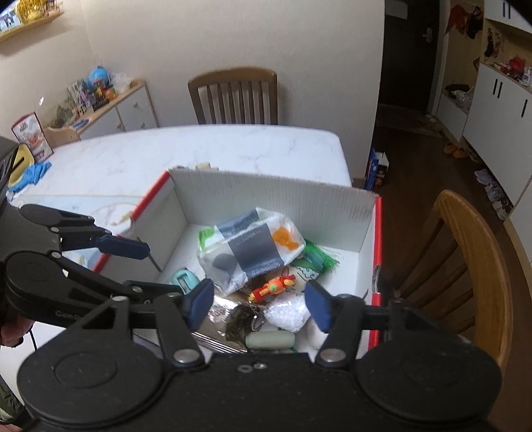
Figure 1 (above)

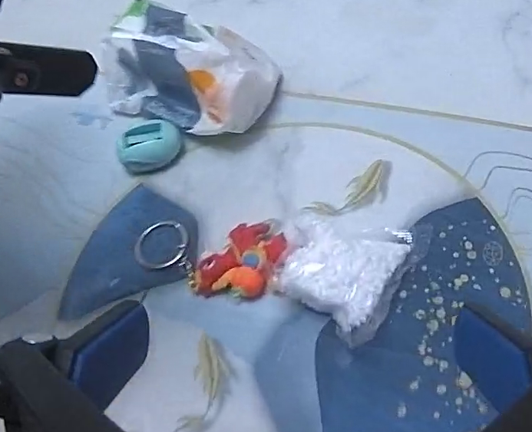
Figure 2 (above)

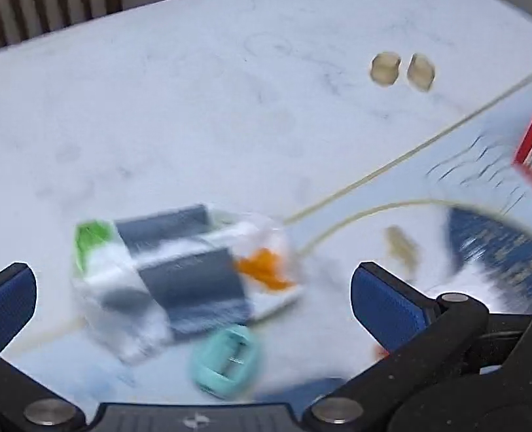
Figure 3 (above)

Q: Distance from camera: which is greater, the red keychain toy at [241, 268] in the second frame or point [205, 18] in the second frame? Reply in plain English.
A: Point [205, 18] in the second frame is deeper.
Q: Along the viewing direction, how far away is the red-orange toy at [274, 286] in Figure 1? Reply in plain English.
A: Approximately 9.5 inches.
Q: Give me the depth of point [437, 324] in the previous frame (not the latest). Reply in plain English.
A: Roughly 10.2 inches.
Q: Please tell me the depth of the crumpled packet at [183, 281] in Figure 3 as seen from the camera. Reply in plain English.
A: It's about 9.3 inches away.
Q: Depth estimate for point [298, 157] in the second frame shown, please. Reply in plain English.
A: It's about 12.8 inches away.
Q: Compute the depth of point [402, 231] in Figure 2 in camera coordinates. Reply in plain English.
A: Maybe 11.3 inches.
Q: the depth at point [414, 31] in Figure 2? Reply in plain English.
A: The depth is 14.3 inches.
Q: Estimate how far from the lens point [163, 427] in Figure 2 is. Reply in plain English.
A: It's roughly 10.1 inches from the lens.
